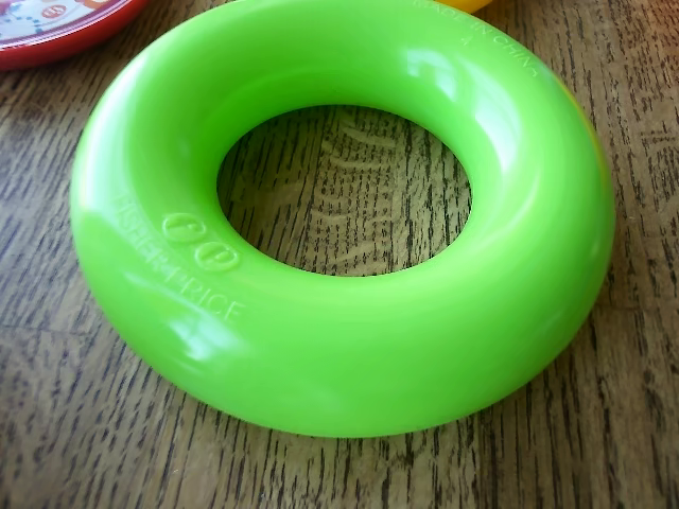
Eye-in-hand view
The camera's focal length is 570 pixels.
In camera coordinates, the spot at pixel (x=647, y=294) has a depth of 9.6 cm.
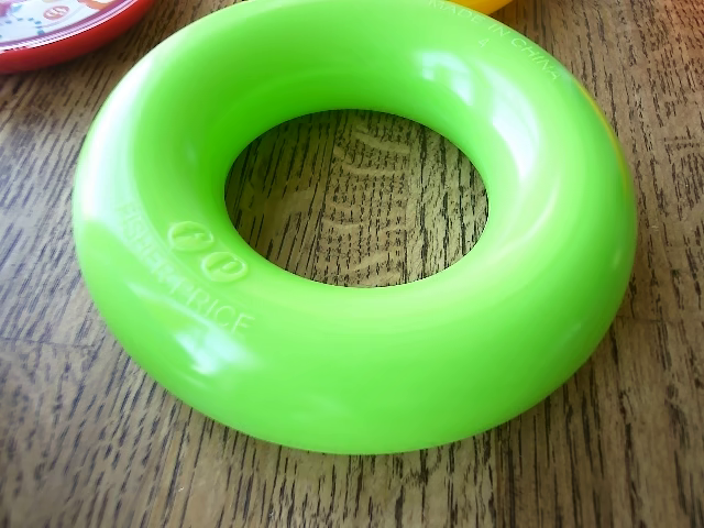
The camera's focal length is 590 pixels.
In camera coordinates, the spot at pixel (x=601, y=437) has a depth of 8.3 cm.
